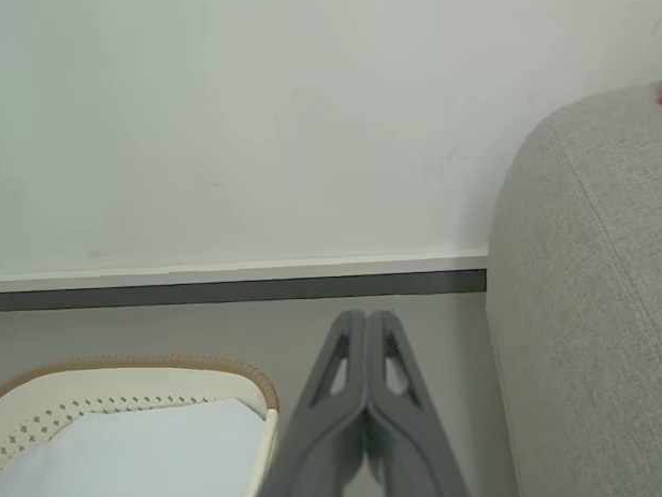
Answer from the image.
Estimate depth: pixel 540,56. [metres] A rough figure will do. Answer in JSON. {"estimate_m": 0.55}
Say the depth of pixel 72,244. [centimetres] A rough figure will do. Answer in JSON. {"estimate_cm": 77}
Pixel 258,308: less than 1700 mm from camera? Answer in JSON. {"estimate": true}
